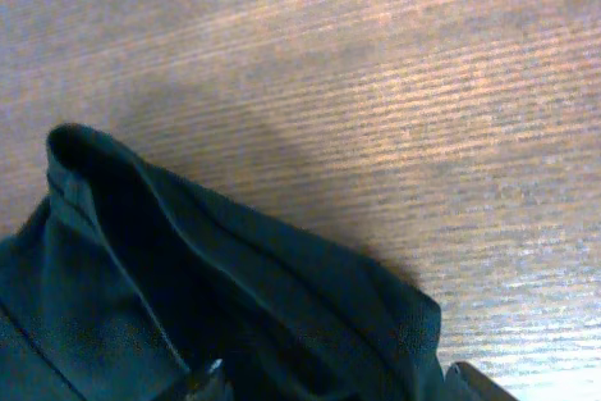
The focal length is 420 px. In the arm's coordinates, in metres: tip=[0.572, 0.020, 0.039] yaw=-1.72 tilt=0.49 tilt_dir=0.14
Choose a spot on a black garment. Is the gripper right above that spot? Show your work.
Black garment: pixel (148, 281)
Spot straight below the gripper: (342, 362)
Offset right in the image ≈ -0.058 m
Offset up in the image ≈ 0.020 m
Image right, in the arm's axes = (cos(yaw), sin(yaw)) = (cos(-1.72), sin(-1.72)) = (-0.149, -0.989)
Image up, in the arm's axes = (-sin(yaw), cos(yaw)) = (0.989, -0.149)
Move = offset right · image right + offset up · image up = -0.058 · (-0.149, -0.989) + 0.020 · (0.989, -0.149) = (0.028, 0.054) m
Target = tip + move = (0.572, 0.020) + (0.028, 0.054) = (0.600, 0.074) m
Distance to move = √(0.028² + 0.054²) = 0.061 m
Lined up (within 0.02 m)? 0.061 ≥ 0.02, so no
